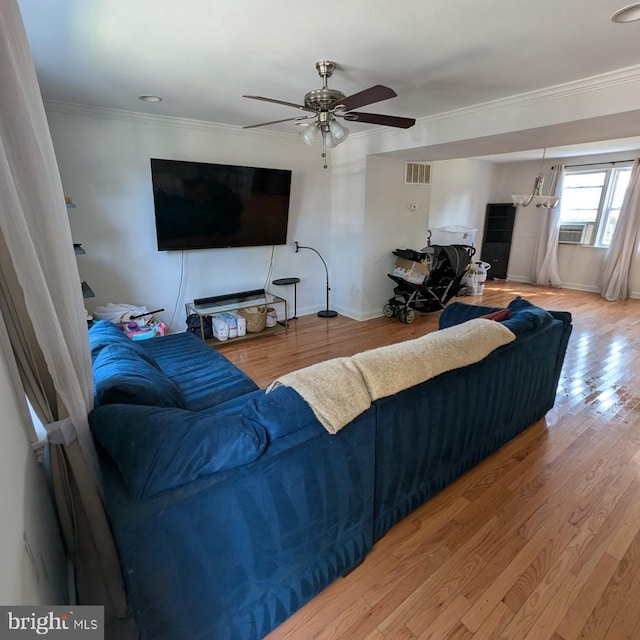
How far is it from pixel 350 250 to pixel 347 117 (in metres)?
2.53

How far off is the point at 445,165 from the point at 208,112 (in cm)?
430

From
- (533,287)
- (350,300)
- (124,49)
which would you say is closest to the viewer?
(124,49)

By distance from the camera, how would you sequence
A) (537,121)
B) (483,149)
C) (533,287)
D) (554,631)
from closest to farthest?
(554,631), (537,121), (483,149), (533,287)

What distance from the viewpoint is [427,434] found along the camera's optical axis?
162 cm

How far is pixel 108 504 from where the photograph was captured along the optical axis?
0.99m

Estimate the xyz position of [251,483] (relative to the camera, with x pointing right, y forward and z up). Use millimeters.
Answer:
(-214, 1104, -511)

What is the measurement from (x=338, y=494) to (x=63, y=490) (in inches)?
37.6

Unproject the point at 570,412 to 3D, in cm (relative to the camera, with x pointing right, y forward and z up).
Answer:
(188, 265, -69)

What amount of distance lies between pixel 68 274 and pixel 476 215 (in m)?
7.55

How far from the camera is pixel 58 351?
1.05 meters

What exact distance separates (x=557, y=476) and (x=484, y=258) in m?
6.42

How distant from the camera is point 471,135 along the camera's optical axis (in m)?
3.21

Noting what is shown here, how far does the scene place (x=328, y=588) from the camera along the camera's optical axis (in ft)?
4.74

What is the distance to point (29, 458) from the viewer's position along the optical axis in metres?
1.12

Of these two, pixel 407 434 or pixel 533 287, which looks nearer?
pixel 407 434

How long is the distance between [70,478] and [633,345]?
510cm

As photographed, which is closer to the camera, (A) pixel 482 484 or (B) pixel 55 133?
(A) pixel 482 484

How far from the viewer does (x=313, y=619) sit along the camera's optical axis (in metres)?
1.34

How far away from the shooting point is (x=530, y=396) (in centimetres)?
226

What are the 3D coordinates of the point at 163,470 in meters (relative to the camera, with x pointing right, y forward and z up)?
(-0.44, 0.99, -0.42)

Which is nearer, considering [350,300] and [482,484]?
[482,484]

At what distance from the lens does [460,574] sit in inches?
58.8
